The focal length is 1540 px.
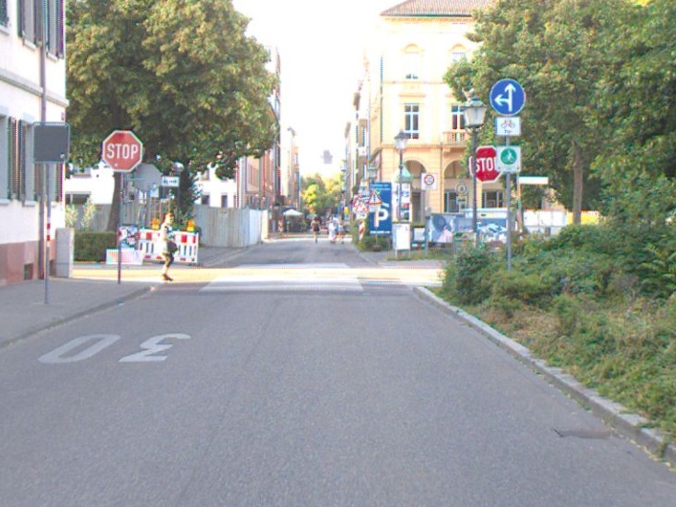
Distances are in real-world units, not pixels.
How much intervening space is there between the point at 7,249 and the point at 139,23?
27.5m

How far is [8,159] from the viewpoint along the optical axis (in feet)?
105

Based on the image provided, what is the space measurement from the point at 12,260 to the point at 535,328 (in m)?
15.1

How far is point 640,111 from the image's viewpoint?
87.3 feet

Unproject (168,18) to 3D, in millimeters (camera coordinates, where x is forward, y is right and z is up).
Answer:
(51275, -5627, 7433)

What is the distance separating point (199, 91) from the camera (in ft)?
176

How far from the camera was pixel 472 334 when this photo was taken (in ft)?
69.8

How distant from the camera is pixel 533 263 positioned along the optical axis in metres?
26.8

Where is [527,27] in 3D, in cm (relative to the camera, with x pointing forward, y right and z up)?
(6658, 822, 936)

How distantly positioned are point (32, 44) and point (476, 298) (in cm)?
1302

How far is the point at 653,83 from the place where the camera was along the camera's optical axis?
25.1 m

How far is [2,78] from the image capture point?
101 feet

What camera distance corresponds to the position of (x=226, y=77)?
53035 millimetres

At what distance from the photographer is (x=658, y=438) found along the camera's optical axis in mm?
11032

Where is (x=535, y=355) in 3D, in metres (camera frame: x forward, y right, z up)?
(17.33, 2.22, -1.09)
